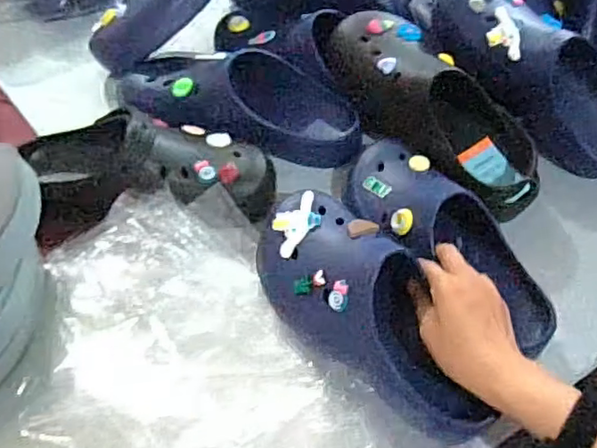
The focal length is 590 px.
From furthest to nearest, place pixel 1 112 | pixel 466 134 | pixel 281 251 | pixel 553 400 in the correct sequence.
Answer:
pixel 1 112 > pixel 466 134 > pixel 281 251 > pixel 553 400

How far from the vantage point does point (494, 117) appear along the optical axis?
0.596 m

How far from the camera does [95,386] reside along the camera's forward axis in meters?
0.503

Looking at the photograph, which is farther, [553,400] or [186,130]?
[186,130]

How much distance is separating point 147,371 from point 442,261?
0.849ft

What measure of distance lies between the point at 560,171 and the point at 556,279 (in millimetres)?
118

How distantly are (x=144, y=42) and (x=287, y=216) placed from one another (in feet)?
1.011

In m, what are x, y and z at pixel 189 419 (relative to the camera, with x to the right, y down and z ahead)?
(-0.081, 0.151, 0.490)

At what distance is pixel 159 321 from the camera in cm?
54.0

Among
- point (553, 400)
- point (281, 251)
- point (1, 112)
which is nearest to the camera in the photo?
point (553, 400)

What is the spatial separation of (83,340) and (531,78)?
484mm

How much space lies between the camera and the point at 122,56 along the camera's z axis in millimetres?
707

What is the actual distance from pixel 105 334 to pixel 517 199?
0.397m

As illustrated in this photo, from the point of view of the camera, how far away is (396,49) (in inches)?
23.62

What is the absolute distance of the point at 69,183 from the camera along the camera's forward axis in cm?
61.9

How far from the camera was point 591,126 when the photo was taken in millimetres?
592

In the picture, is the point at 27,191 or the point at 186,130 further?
the point at 186,130

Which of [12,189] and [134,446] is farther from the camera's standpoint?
[12,189]

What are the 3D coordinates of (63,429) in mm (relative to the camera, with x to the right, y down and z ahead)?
(-171, 152, 485)

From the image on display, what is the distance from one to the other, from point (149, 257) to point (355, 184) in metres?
0.205

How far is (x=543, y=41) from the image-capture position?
0.566 metres

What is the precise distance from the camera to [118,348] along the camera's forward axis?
0.523 metres

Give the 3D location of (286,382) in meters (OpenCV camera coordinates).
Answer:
(-0.006, 0.131, 0.511)
